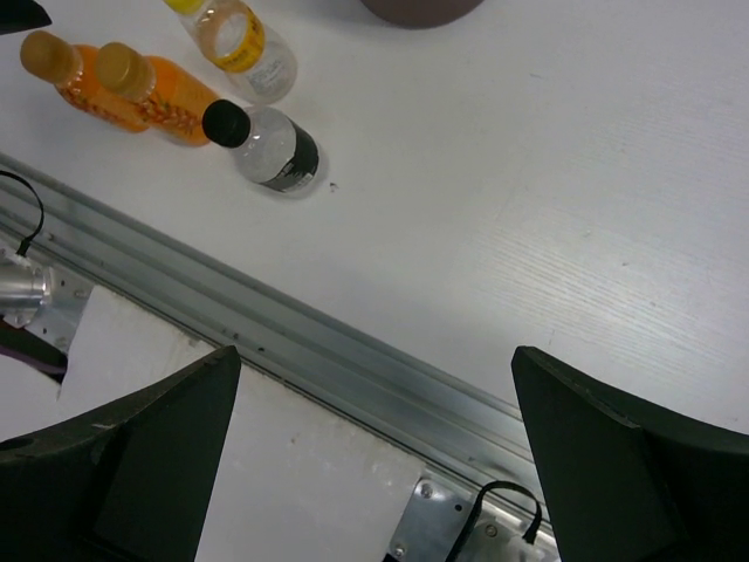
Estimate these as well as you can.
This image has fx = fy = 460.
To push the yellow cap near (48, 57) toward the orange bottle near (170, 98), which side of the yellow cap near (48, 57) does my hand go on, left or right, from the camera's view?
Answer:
left
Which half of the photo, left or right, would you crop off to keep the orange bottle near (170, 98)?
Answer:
right
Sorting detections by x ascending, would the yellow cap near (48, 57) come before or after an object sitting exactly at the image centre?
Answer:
before
